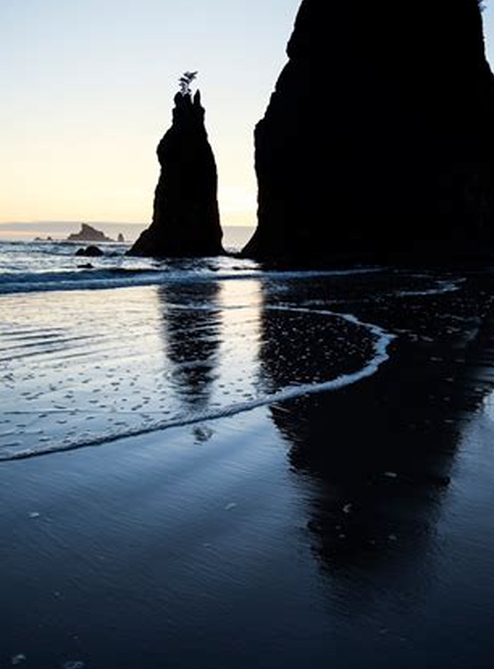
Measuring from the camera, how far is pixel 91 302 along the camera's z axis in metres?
14.1

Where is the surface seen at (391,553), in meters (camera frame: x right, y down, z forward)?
(0.68, 1.02, 2.53)

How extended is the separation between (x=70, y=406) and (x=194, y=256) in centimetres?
5577

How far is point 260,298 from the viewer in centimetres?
1541

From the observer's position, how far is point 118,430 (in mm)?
4278

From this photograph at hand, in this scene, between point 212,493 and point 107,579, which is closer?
point 107,579

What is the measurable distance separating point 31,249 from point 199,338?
61079 mm

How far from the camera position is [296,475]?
347 centimetres

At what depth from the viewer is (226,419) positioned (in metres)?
4.63

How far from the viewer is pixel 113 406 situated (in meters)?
4.92

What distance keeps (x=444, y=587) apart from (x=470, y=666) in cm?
46

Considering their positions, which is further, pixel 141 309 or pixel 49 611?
pixel 141 309

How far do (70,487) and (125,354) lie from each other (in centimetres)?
402

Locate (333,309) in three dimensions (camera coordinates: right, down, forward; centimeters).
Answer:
(206, -61, 1247)

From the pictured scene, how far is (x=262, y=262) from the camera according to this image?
40.4 m

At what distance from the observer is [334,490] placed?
3.24 m

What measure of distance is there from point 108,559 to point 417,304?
468 inches

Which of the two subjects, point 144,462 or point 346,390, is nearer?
point 144,462

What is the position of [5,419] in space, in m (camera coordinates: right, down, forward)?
(-1.95, 0.67, 4.56)

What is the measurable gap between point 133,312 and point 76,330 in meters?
2.73

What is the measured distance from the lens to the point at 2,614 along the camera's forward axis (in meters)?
2.21

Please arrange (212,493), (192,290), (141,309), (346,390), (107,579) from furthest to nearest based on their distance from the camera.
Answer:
(192,290)
(141,309)
(346,390)
(212,493)
(107,579)

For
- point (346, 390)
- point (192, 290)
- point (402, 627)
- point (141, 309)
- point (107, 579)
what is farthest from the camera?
point (192, 290)
